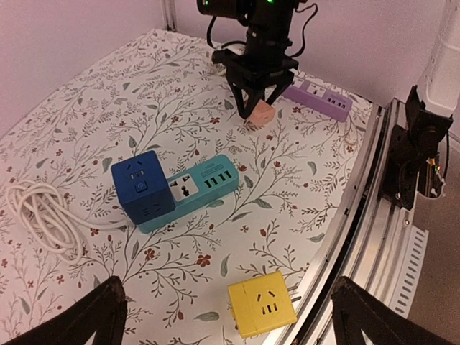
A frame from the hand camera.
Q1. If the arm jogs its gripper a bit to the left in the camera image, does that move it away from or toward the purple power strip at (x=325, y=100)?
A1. away from

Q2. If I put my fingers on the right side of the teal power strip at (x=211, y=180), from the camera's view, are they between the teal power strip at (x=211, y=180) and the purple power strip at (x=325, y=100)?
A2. yes

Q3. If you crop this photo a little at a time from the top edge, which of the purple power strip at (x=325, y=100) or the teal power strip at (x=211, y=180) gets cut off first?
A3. the purple power strip

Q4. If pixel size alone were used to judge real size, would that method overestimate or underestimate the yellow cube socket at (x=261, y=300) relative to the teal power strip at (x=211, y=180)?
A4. overestimate

